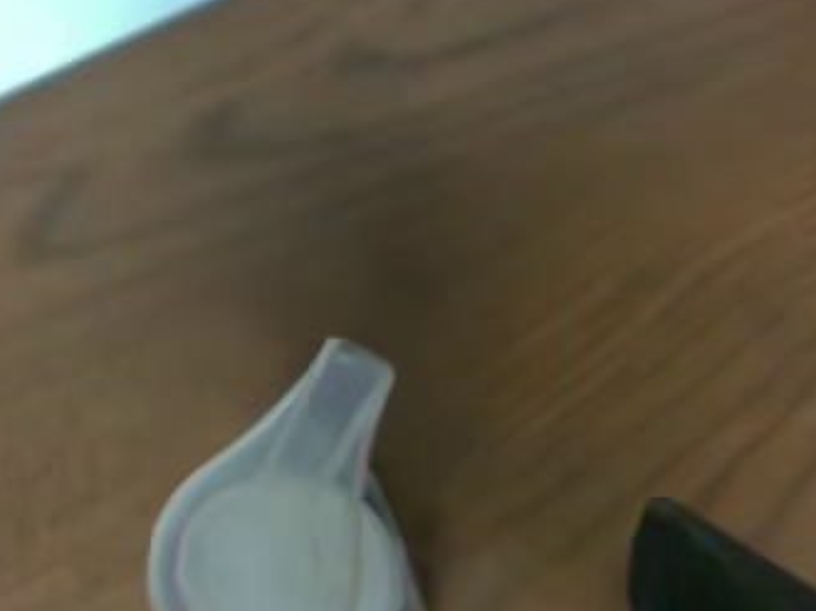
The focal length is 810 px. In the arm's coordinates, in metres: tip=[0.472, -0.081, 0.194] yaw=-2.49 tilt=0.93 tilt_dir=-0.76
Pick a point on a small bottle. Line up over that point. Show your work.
Small bottle: pixel (285, 594)
Where the gripper would land: (373, 608)
Error right in the picture ≈ -0.013 m
Error up in the picture ≈ 0.001 m
Picture right, in the arm's axes = (cos(yaw), sin(yaw)) = (cos(-2.49), sin(-2.49)) = (-0.795, -0.606)
Picture up, in the arm's axes = (-sin(yaw), cos(yaw)) = (0.606, -0.795)
Move = error right × picture right + error up × picture up = -0.013 × (-0.795, -0.606) + 0.001 × (0.606, -0.795) = (0.011, 0.007) m
Goal = tip + move = (0.472, -0.081) + (0.011, 0.007) = (0.483, -0.074) m
Distance to move = √(0.011² + 0.007²) = 0.013 m
Already lined up (within 0.02 m)? 0.013 < 0.02, so yes
